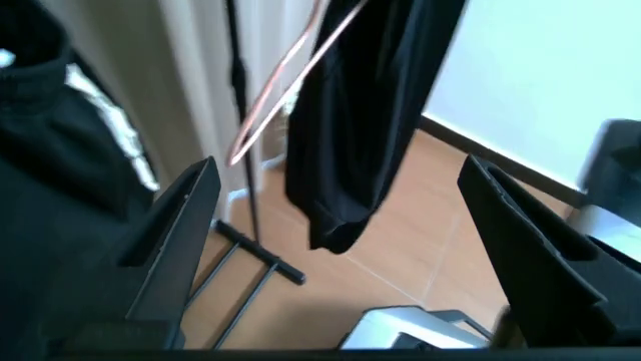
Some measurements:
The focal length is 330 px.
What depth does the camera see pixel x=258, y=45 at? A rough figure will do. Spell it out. Three feet.
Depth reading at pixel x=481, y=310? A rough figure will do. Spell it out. Four feet.
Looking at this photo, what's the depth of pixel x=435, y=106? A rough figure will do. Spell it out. Five feet.
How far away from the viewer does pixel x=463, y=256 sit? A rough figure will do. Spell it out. Four feet.
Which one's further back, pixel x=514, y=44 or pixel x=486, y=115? Pixel x=486, y=115.
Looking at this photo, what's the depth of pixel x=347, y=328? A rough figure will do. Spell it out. Four feet.
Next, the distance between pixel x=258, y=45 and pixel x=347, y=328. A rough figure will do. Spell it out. Three feet.
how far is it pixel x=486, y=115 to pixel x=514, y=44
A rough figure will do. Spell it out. One foot.
